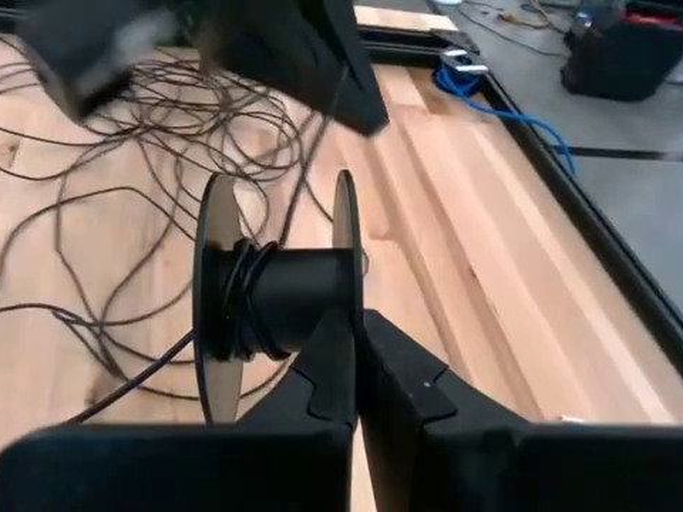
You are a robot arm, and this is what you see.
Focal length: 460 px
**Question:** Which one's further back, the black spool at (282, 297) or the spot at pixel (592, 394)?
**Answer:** The spot at pixel (592, 394)

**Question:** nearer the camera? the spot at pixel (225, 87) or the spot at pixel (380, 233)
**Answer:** The spot at pixel (380, 233)

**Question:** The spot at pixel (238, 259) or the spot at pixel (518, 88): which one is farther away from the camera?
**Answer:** The spot at pixel (518, 88)

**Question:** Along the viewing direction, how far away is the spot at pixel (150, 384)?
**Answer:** About 11.4 inches

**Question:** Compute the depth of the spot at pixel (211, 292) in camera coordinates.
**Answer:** About 4.5 inches

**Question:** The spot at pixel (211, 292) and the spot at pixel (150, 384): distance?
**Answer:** About 8.2 inches

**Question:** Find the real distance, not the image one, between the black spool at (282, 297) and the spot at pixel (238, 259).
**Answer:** About 0.7 inches

